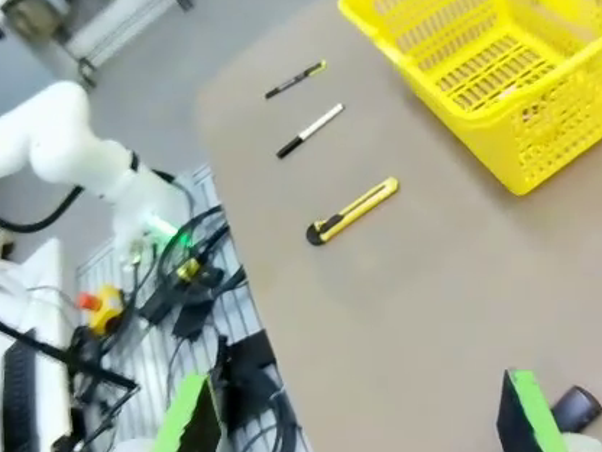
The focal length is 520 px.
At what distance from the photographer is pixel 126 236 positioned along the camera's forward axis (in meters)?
1.095

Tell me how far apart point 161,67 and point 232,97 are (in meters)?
2.737

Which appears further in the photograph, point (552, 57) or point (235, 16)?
point (235, 16)

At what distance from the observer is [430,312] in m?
0.576

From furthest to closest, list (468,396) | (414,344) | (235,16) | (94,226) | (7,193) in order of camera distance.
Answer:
(7,193), (235,16), (94,226), (414,344), (468,396)

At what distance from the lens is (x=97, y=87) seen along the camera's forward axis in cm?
399.9

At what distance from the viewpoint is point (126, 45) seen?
4.183 meters

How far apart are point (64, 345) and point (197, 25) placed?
302.8 centimetres

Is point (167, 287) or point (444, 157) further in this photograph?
point (167, 287)

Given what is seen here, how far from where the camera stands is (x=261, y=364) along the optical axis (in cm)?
83.1

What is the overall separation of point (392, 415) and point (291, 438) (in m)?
0.256

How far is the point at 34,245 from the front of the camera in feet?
10.474

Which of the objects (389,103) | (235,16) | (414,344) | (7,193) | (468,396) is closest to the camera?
(468,396)

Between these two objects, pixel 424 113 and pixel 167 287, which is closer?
pixel 424 113

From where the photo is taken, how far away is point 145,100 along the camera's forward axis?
3338mm

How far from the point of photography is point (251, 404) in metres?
0.799

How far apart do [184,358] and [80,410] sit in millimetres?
300

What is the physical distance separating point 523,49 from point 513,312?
1.339ft

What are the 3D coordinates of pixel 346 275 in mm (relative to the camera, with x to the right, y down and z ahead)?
(57, 64, 664)

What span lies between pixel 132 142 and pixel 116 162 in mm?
2263

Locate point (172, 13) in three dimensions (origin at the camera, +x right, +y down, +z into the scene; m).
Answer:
(-1.074, -1.721, 3.987)

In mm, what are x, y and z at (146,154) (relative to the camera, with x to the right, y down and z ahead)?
(-890, -407, 2922)

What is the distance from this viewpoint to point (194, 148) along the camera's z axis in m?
2.675
